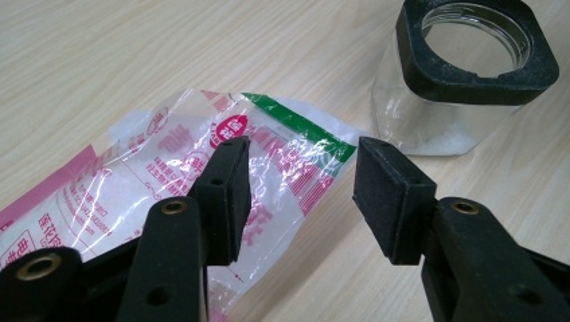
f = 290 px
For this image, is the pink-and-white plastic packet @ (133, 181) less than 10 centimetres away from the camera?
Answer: no
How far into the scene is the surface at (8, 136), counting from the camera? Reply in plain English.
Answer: Relative to the camera, the surface at (8, 136) sits at a depth of 23.0 centimetres.
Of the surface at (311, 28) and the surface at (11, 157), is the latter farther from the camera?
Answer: no
